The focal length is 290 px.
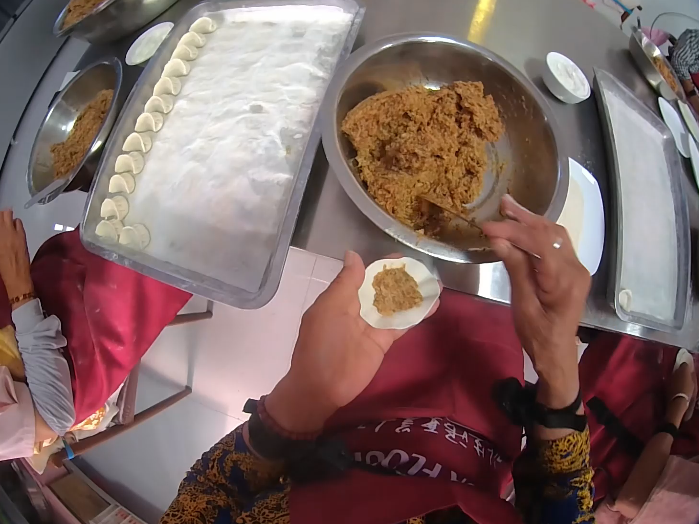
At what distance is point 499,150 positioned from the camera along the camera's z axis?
34.9 cm

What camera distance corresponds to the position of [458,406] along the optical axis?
32.5cm

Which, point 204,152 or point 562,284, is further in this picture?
point 204,152

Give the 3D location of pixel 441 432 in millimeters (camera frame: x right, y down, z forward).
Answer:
(115, 209, 303)

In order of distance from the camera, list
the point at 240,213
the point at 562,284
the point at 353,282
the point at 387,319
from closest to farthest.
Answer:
the point at 562,284 < the point at 353,282 < the point at 387,319 < the point at 240,213

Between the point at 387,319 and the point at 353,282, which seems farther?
the point at 387,319

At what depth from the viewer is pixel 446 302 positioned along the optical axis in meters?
0.445

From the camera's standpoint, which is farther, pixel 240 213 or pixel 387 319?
pixel 240 213

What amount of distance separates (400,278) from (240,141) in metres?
0.273

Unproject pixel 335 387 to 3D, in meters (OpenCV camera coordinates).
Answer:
(-0.010, 0.098, 0.215)

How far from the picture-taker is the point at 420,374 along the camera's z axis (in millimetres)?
394

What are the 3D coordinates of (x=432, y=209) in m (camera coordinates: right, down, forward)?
(0.090, -0.057, 0.308)

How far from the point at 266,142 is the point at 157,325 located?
0.403 metres

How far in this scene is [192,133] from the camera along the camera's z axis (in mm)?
354

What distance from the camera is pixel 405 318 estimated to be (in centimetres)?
25.8

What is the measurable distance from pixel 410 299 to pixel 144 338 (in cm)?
48.8

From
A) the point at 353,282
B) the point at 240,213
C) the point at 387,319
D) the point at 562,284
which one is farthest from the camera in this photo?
the point at 240,213

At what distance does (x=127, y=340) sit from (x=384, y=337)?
0.441 metres

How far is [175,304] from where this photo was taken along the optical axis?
0.502m

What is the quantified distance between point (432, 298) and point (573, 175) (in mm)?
305

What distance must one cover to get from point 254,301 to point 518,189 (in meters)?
0.342

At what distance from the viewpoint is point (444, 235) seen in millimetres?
314

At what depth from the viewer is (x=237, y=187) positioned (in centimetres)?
34.4
